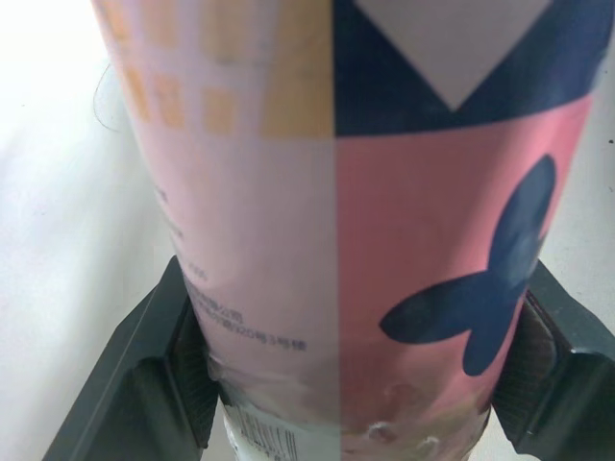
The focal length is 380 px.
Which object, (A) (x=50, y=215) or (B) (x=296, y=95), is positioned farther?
(A) (x=50, y=215)

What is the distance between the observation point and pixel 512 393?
6.5cm

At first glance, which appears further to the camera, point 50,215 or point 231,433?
point 50,215

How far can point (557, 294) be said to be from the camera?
6.3cm

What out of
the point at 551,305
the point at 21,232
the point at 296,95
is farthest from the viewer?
the point at 21,232

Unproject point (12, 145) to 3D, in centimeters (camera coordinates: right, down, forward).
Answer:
(-15.3, -4.3, 19.2)

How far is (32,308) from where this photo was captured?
14.6 centimetres

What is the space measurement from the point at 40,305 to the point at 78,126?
9.5cm

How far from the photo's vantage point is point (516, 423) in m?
0.064

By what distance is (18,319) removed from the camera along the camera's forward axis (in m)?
0.144

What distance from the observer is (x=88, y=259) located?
0.153 m

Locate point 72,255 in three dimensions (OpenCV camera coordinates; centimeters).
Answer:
(-9.8, 1.1, 15.5)

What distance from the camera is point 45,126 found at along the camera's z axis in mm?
195

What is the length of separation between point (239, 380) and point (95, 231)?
129 mm

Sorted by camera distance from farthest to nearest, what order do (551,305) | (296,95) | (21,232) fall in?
1. (21,232)
2. (551,305)
3. (296,95)

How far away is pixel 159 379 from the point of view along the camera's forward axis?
0.058m

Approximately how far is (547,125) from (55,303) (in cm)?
16.7

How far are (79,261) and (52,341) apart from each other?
32 millimetres

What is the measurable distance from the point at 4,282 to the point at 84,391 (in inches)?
5.27

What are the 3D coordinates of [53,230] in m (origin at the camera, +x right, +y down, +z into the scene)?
(-0.112, 0.001, 0.163)

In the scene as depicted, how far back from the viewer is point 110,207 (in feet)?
0.537
